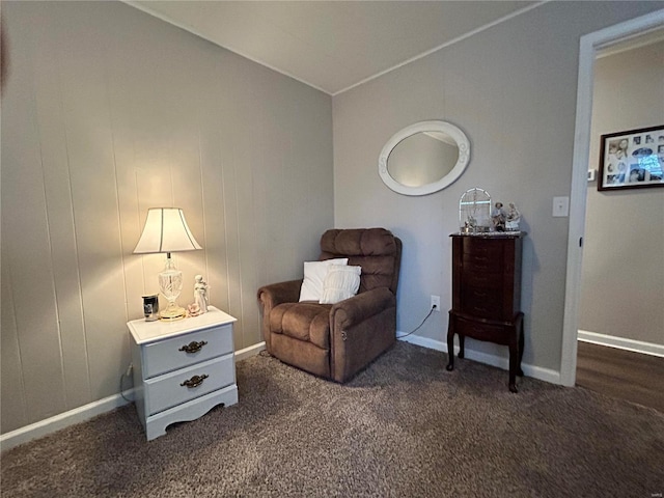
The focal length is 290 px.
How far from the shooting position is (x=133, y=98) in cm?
178

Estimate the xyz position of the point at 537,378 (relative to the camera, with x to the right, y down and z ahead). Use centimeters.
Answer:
(135, 85, 194)

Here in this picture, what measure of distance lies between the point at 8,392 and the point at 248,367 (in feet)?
4.03

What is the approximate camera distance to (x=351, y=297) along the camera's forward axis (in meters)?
2.16

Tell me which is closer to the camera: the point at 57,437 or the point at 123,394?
the point at 57,437

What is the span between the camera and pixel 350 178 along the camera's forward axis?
2.94 meters

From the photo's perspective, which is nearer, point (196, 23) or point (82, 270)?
point (82, 270)

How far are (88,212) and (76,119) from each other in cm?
50

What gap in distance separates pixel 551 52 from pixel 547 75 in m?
0.13

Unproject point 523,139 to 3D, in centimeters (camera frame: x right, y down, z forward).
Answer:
(125, -72, 193)

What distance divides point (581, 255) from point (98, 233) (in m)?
2.85

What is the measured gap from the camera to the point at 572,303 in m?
1.81

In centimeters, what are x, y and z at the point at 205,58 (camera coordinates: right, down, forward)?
(-89, -135, 209)

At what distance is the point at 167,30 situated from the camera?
1903 mm

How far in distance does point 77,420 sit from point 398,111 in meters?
3.04

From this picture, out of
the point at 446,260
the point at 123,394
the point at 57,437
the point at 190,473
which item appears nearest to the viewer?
the point at 190,473

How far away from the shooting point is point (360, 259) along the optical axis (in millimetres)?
2525

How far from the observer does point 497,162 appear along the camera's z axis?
2043 millimetres

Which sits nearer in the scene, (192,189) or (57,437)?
(57,437)

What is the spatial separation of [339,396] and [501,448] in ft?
2.79

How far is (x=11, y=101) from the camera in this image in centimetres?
142

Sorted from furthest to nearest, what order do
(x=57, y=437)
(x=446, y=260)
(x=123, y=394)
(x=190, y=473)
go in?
(x=446, y=260), (x=123, y=394), (x=57, y=437), (x=190, y=473)

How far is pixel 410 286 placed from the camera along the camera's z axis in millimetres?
2578
